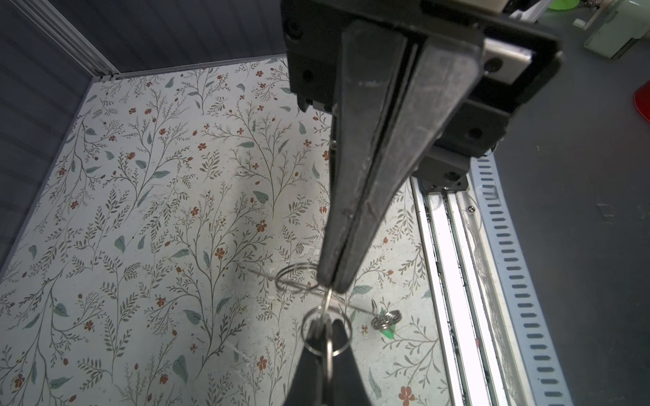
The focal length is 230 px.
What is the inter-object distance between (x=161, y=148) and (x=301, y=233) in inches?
13.37

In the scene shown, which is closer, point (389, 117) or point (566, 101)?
point (389, 117)

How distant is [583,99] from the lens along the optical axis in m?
0.392

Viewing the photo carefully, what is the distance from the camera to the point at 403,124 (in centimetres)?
7.1

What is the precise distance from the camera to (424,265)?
32.8cm

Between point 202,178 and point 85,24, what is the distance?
476 millimetres

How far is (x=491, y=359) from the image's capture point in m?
0.280

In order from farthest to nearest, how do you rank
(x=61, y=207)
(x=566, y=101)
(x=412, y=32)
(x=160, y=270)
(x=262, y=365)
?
(x=61, y=207) → (x=566, y=101) → (x=160, y=270) → (x=262, y=365) → (x=412, y=32)

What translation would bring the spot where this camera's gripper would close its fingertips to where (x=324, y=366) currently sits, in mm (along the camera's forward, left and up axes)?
(-25, -1, 4)

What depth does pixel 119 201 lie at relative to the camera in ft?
1.390

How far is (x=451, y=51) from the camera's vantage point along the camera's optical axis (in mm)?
70

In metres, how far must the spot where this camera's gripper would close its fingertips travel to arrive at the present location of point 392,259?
0.262

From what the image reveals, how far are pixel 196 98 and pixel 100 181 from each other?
0.241 m

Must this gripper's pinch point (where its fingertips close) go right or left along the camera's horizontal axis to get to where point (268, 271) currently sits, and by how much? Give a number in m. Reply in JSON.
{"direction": "left", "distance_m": 0.085}

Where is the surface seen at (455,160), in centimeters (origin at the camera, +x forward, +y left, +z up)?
(11.4, -6.5, 2.0)

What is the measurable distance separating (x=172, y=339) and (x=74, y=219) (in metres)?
0.303

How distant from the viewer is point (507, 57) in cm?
8.0

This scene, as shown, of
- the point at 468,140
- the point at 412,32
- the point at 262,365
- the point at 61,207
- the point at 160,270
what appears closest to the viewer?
the point at 412,32

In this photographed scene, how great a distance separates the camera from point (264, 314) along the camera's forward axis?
1.074 ft

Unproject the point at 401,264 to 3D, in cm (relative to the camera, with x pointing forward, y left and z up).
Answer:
(33.2, -11.1, -8.3)

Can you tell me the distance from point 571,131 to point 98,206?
0.839 m

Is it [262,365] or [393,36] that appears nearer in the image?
[393,36]

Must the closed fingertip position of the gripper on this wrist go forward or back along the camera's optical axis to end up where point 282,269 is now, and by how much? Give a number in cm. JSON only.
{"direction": "forward", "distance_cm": 25.4}

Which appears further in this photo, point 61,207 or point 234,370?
point 61,207

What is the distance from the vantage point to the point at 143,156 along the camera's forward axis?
45.7 cm

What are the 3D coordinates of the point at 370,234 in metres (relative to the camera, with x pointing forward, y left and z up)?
(0.073, -0.014, -0.010)

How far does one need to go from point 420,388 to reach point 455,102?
1.070ft
